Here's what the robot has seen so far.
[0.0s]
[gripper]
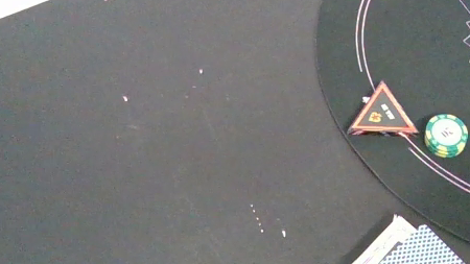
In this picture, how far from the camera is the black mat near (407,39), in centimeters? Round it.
45
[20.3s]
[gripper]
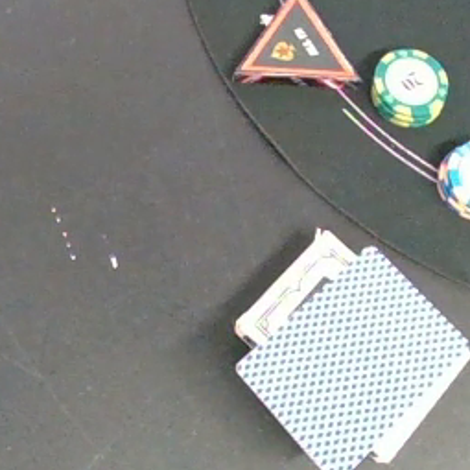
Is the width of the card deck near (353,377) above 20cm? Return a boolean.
false
